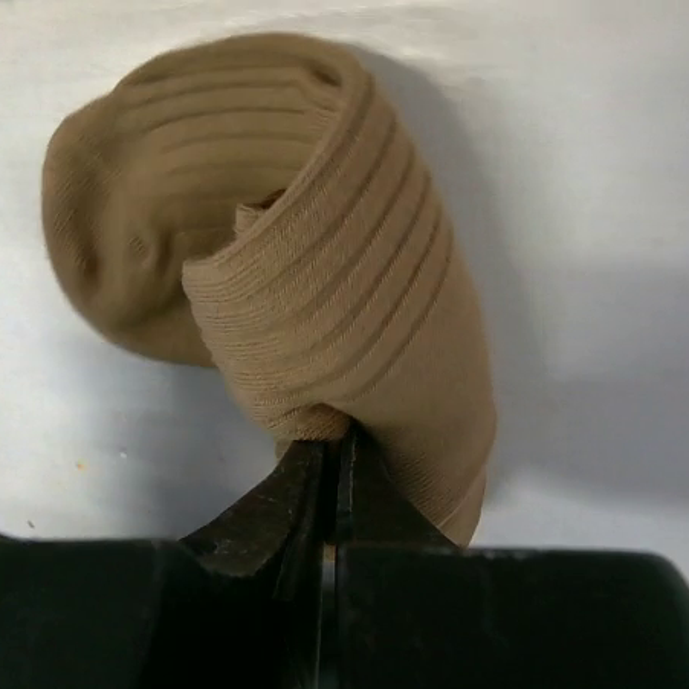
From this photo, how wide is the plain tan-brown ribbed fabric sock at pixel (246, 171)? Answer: 2.4 inches
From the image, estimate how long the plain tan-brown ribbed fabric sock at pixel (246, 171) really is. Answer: 4.0 inches
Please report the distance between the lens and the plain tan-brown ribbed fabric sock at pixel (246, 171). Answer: 4.9 inches
